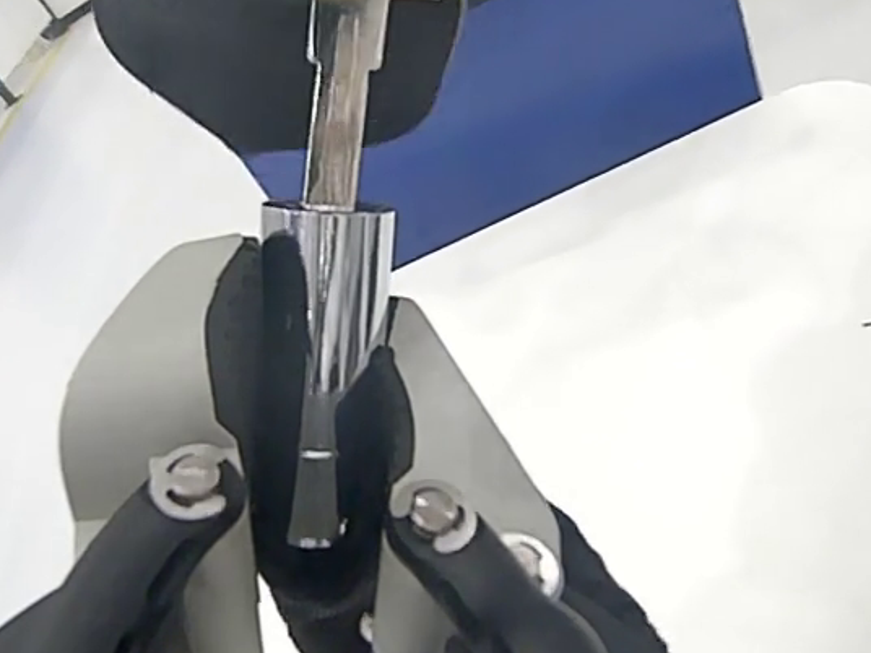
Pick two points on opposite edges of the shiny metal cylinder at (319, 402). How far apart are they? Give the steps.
Actual size: about 4.9 cm
Edge pixels: (312, 547), (329, 206)
Apparent size = sqrt((329 - 312)^2 + (547 - 206)^2) = 341 px
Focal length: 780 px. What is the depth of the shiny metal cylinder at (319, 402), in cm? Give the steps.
Distance from the camera = focal length * actual size / apparent size = 780 * 4.9 / 341 = 11.2 cm
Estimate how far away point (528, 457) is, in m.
0.454
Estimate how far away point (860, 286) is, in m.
0.417
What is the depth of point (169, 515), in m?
0.085
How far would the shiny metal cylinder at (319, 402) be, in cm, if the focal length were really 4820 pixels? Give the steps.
Distance from the camera = focal length * actual size / apparent size = 4820 * 4.9 / 341 = 69.3 cm
